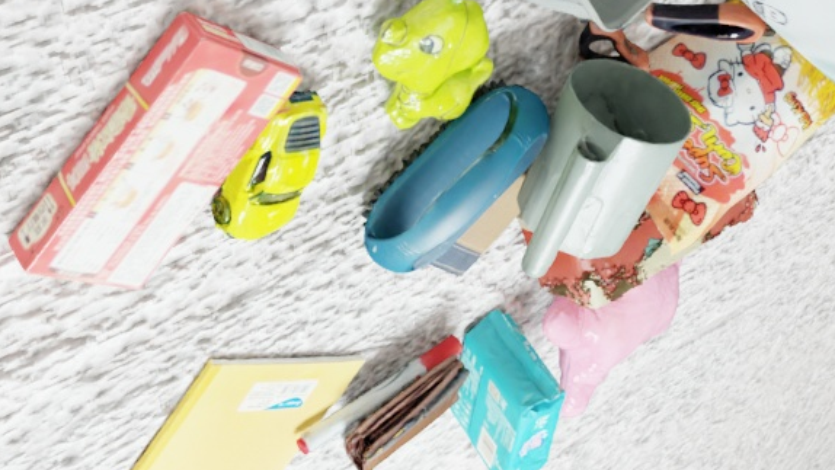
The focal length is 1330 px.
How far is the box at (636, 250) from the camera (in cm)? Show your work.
Endpoints: (572, 299), (752, 192)
Physical size ≈ 15.4 cm
Apparent size = sqrt((752 - 572)^2 + (299 - 192)^2) = 209 px
Distance from the camera = focal length * physical size / apparent size = 1330 * 15.4 / 209 = 98.0 cm
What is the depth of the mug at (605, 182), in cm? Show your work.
Endpoints: (638, 67), (532, 278)
Physical size ≈ 14.8 cm
Apparent size = sqrt((638 - 532)^2 + (278 - 67)^2) = 236 px
Distance from the camera = focal length * physical size / apparent size = 1330 * 14.8 / 236 = 83.4 cm
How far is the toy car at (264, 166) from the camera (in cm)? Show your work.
Endpoints: (323, 101), (224, 233)
Physical size ≈ 9.1 cm
Apparent size = sqrt((323 - 224)^2 + (233 - 101)^2) = 165 px
Distance from the camera = focal length * physical size / apparent size = 1330 * 9.1 / 165 = 73.4 cm
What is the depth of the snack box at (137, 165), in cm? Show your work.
Endpoints: (248, 37), (60, 279)
Physical size ≈ 15.4 cm
Apparent size = sqrt((248 - 60)^2 + (279 - 37)^2) = 306 px
Distance from the camera = focal length * physical size / apparent size = 1330 * 15.4 / 306 = 66.9 cm
